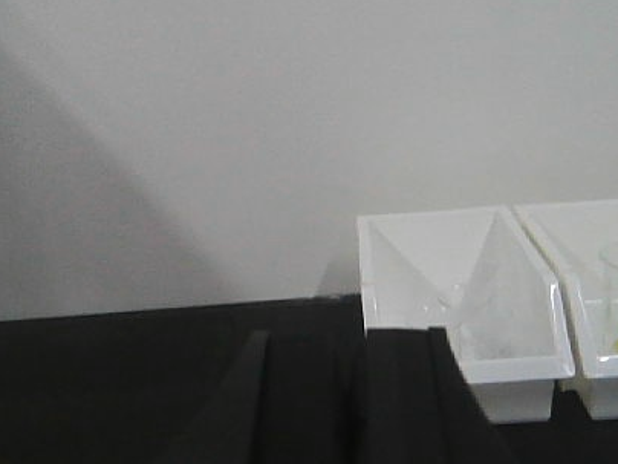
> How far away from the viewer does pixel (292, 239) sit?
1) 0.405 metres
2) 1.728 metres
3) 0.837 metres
3
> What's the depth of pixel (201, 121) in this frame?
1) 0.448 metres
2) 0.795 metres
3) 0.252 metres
2
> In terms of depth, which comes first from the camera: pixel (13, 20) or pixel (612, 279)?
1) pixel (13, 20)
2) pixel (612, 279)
2
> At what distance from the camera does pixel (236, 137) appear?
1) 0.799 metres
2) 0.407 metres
1
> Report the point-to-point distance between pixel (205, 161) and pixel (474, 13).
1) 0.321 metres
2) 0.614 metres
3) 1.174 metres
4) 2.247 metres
1
